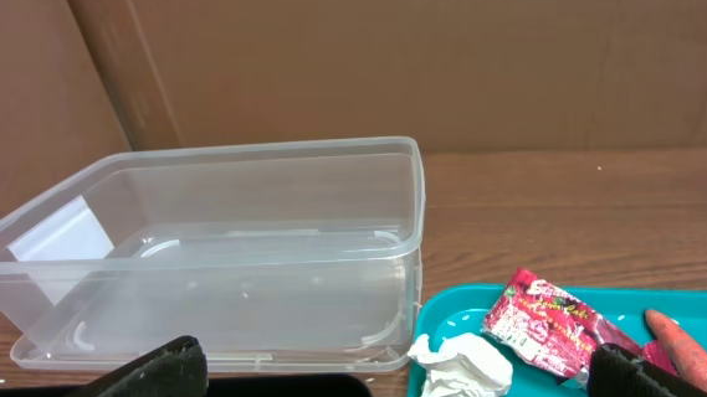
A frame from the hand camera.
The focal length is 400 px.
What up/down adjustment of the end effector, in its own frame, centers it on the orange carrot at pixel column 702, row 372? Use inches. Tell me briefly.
Move the gripper 4.7 inches down.
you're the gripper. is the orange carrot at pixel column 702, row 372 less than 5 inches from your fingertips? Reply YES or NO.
NO
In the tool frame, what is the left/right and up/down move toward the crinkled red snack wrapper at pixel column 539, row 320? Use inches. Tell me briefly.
Shift 4.0 inches right and 4.9 inches down.
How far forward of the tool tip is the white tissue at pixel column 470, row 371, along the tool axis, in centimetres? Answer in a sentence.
The axial distance from the jaws to the white tissue at pixel column 470, row 371 is 10.8 centimetres.
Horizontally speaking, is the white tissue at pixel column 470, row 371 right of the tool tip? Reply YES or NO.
YES
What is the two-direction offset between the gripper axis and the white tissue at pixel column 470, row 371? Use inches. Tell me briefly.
Move the gripper 1.7 inches right and 4.7 inches down.
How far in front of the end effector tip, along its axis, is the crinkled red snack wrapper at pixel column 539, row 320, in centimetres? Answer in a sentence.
Measured along the approach axis, the fingertips are short of the crinkled red snack wrapper at pixel column 539, row 320 by 15.8 centimetres.
